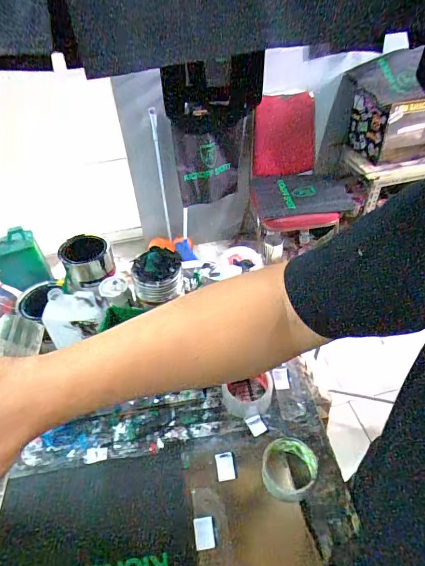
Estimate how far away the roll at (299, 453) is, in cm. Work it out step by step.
Endpoints: (289, 437), (289, 502)
True size ≈ 10.4 cm
Size in pixels = 502 − 437 = 65 px
Focal length ≈ 380 px
Depth = focal length × true size ÷ size in pixels = 380 × 10.4 ÷ 65 = 60.8 cm
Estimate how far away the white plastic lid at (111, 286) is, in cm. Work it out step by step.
Endpoints: (98, 286), (128, 286)
True size ≈ 6.2 cm
Size in pixels = 128 − 98 = 30 px
Depth = focal length × true size ÷ size in pixels = 380 × 6.2 ÷ 30 = 78.5 cm
